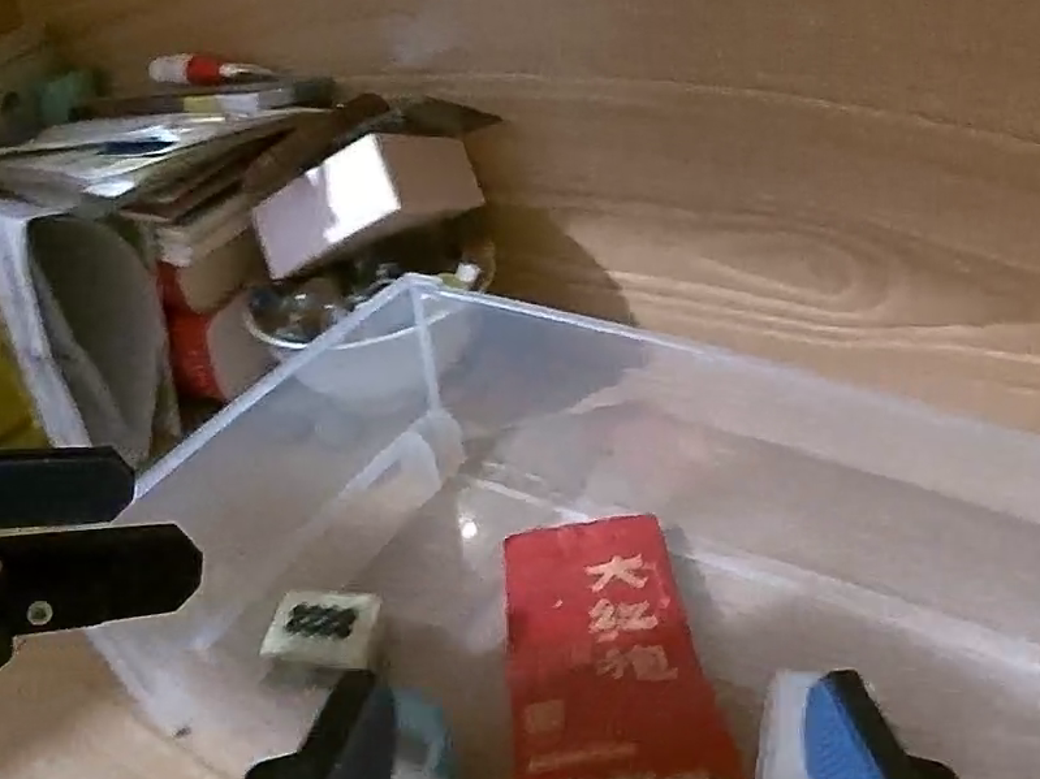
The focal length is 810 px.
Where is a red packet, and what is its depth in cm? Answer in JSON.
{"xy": [626, 761], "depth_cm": 18.4}
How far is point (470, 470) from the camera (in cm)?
31.1
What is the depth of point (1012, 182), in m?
0.255
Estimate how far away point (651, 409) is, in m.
0.258
